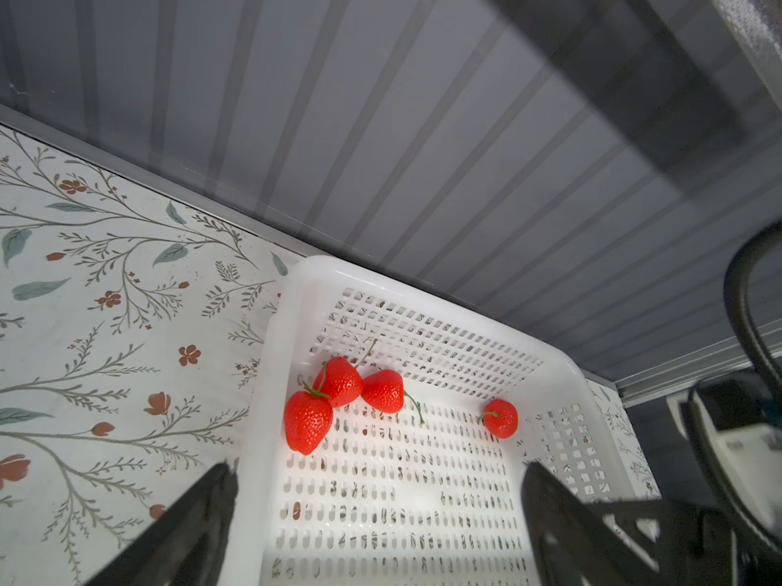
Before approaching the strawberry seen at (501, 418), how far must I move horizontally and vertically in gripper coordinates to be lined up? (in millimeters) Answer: 145 right; 203 down
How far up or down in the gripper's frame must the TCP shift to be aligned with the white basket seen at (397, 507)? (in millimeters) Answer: 199 down
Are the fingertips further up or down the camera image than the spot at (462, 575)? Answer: up
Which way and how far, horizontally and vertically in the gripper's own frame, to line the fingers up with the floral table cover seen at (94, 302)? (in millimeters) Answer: 212 left; 30 down
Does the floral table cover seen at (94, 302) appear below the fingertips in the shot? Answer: no
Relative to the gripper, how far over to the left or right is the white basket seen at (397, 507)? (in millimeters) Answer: 19 right
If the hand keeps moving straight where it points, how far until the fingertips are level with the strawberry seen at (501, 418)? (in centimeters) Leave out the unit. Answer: 21.4
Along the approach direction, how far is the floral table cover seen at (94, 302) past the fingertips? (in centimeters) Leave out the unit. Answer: 15.6
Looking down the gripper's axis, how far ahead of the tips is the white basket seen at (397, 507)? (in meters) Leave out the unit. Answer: 0.115
